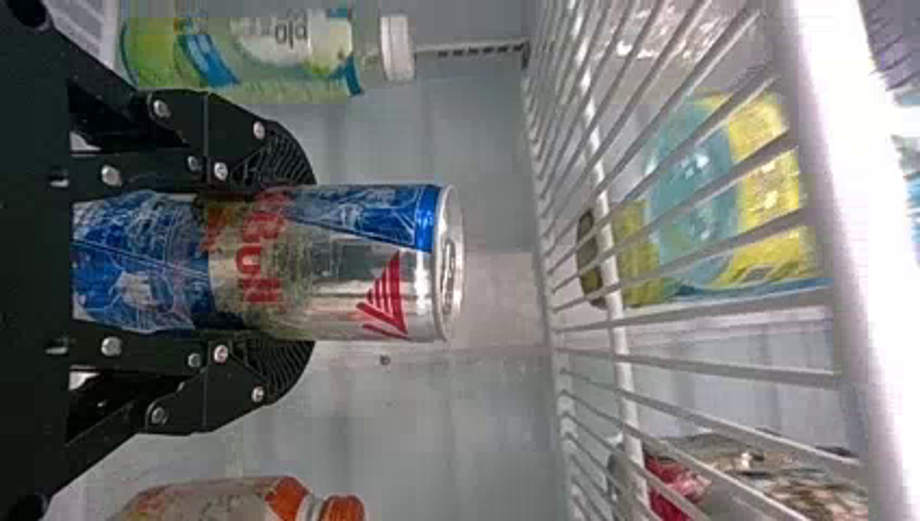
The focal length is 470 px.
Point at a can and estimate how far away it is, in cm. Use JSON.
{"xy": [317, 263], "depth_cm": 13.9}
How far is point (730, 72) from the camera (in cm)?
30.9
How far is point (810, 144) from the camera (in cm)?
8.8
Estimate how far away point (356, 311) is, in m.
0.139
